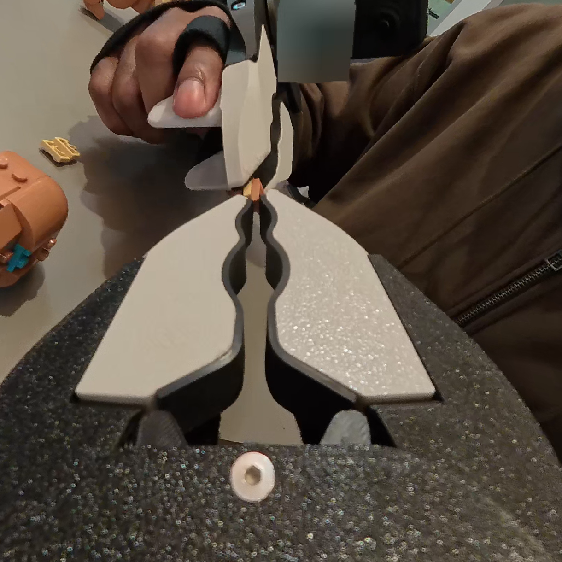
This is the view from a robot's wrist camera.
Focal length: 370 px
What's the camera-distance offset of the surface at (178, 238) beyond the surface at (381, 381)?
29 millimetres.
What's the camera-distance offset of the surface at (364, 240) beyond the surface at (125, 44)?
134 millimetres.
What's the camera-distance offset of the surface at (84, 46) beyond the surface at (439, 369)?
229 millimetres.
Let me know the depth of the surface at (293, 465).
56 millimetres.
In the actual world, the surface at (381, 381) is how far from the surface at (364, 240)?
272 millimetres.
What distance separates the surface at (125, 44) from the surface at (178, 238)?
177 millimetres.
